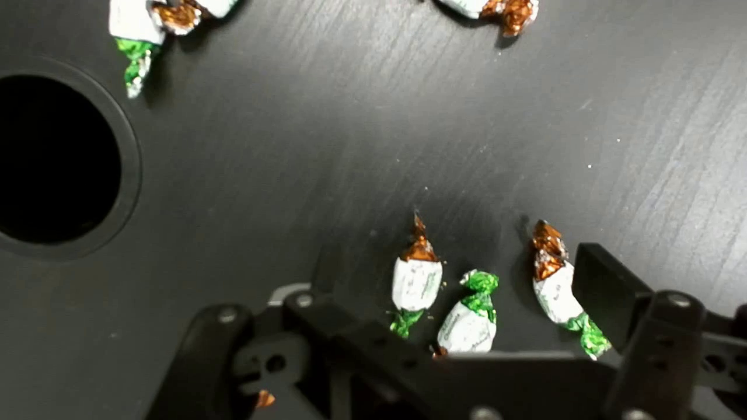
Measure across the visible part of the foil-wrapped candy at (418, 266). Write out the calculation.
Real size ≈ 4.5 cm
Edges: (410, 326), (424, 225)
Size in pixels = √((424 − 410)² + (326 − 225)²) = 102 px
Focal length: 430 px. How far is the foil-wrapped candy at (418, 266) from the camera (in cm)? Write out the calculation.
Depth = focal length × real size ÷ size in pixels = 430 × 4.5 ÷ 102 = 19.0 cm
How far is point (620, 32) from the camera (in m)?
0.18
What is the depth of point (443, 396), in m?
0.07
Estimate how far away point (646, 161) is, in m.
0.19
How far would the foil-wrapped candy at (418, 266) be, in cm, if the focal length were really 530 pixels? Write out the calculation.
Depth = focal length × real size ÷ size in pixels = 530 × 4.5 ÷ 102 = 23.4 cm
